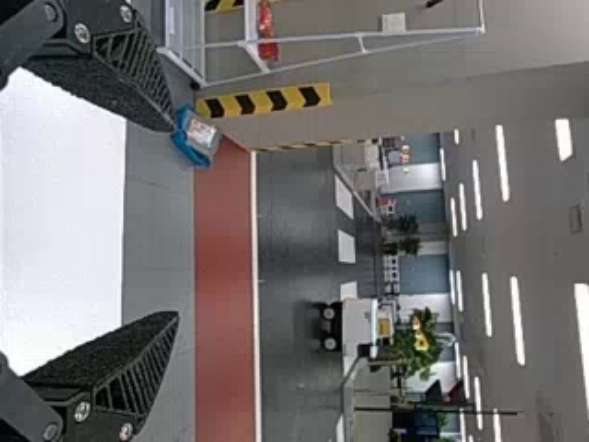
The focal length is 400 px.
Query: If I'm looking through this camera, how far away is the spot at pixel (x=554, y=269)?
Result: Roughly 402 cm from the viewpoint.
Query: Depth to the spot at pixel (x=556, y=127), please.
Result: It's roughly 372 cm from the lens.
Query: Determine the distance from the spot at pixel (x=516, y=372) to the spot at pixel (x=556, y=127).
Result: 405 cm or so.
Query: Need depth of the spot at pixel (x=370, y=196) from the camera.
Result: Its depth is about 1177 cm.
Query: How far is the spot at pixel (x=516, y=372) from where the picture was taken?
Result: Roughly 591 cm.
Query: Compute the norm of the vector from the spot at pixel (x=161, y=275) to the spot at pixel (x=554, y=269).
Result: About 399 cm, straight-line.
Query: Who is nearer to the camera, the spot at pixel (x=197, y=170) or the spot at pixel (x=161, y=275)?
Result: The spot at pixel (x=161, y=275) is nearer the lens.
Query: How far back from the lens is the spot at pixel (x=584, y=197)?
Result: Somewhere near 322 cm.
